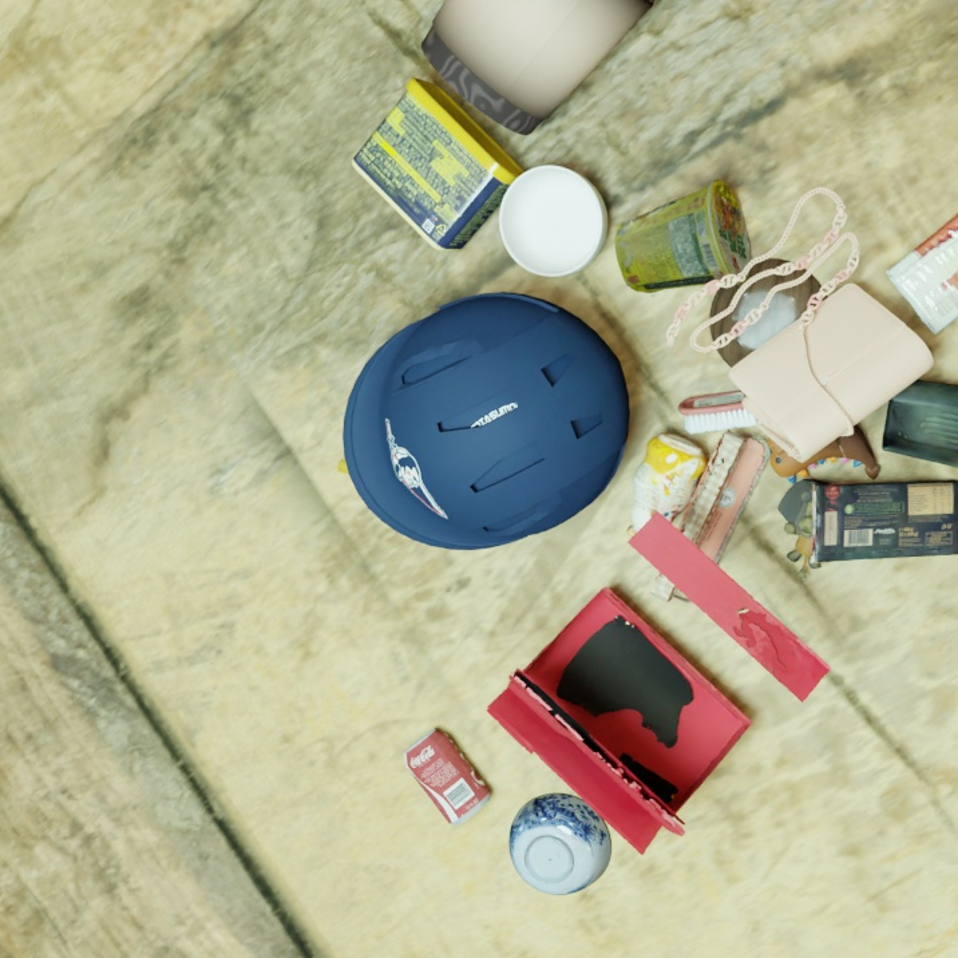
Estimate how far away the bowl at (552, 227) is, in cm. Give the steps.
Edges: (552, 165), (552, 277)
Real span ≈ 11.0 cm
Span in the image = 277 - 165 = 112 px
Focal length ≈ 1230 px
Depth = focal length * real span / span in the image = 1230 * 11.0 / 112 = 120.8 cm
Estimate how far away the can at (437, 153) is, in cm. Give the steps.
Edges: (385, 117), (488, 218)
Real span ≈ 14.1 cm
Span in the image = sqrt((488 - 385)^2 + (218 - 117)^2) = 144 px
Depth = focal length * real span / span in the image = 1230 * 14.1 / 144 = 120.4 cm
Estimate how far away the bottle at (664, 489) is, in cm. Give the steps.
Edges: (673, 433), (631, 534)
Real span ≈ 10.8 cm
Span in the image = sqrt((673 - 631)^2 + (534 - 433)^2) = 109 px
Depth = focal length * real span / span in the image = 1230 * 10.8 / 109 = 121.9 cm
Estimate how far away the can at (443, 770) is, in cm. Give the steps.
Edges: (418, 740), (474, 814)
Real span ≈ 9.9 cm
Span in the image = sqrt((474 - 418)^2 + (814 - 740)^2) = 93 px
Depth = focal length * real span / span in the image = 1230 * 9.9 / 93 = 130.9 cm
